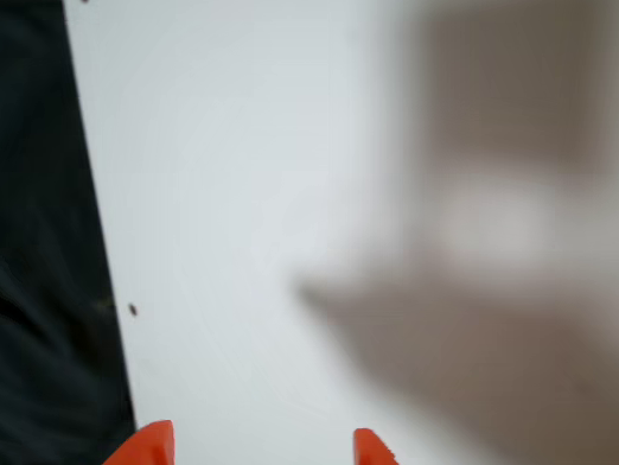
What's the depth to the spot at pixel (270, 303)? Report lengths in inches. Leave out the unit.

5.5

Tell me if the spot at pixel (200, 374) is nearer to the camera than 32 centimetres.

yep

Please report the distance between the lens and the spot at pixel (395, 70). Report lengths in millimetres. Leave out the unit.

89

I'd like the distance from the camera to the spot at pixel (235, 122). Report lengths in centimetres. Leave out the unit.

12.5

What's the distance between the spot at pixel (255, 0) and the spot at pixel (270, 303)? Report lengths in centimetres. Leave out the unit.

8.9

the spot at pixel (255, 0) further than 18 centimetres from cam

nope

